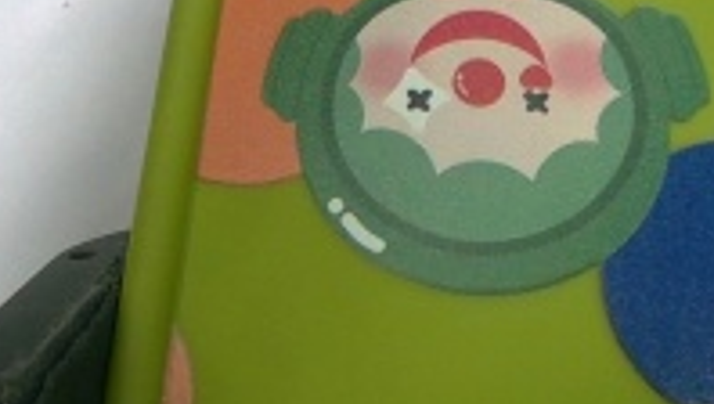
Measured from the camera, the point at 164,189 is 7.9 centimetres away.
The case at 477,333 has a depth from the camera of 7.2 centimetres.
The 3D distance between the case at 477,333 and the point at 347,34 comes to 3.4 centimetres.
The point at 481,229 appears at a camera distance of 7.5 centimetres.
